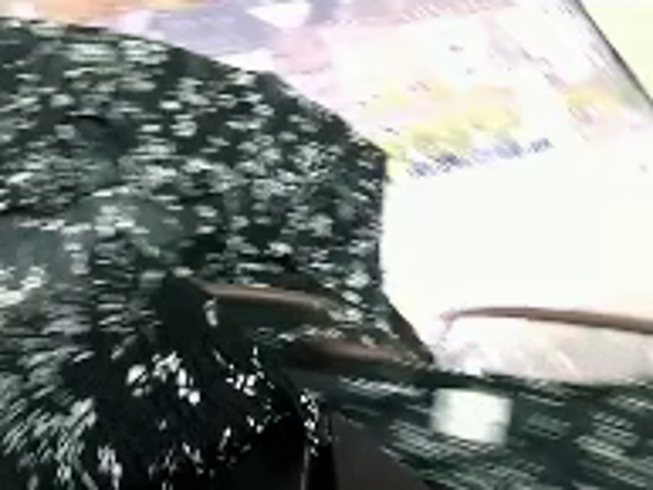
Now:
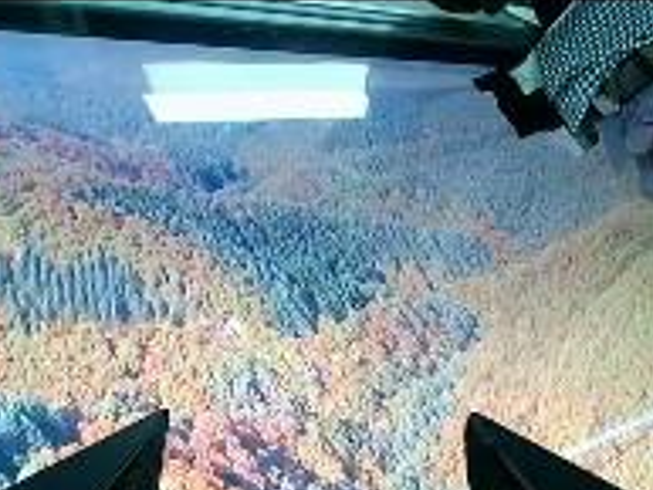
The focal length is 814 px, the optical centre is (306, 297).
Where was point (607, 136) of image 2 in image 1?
out of view
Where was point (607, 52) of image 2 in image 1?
out of view
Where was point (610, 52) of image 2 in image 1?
out of view
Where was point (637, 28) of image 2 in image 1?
out of view
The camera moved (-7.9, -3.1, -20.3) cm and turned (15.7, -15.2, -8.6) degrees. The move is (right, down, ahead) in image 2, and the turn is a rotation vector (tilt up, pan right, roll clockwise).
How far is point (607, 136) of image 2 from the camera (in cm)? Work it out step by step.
Same point in image 1: out of view, so can't triangulate
Estimated depth ≈ 97.4 cm
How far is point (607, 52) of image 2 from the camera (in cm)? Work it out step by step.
Same point in image 1: out of view, so can't triangulate
Estimated depth ≈ 90.5 cm
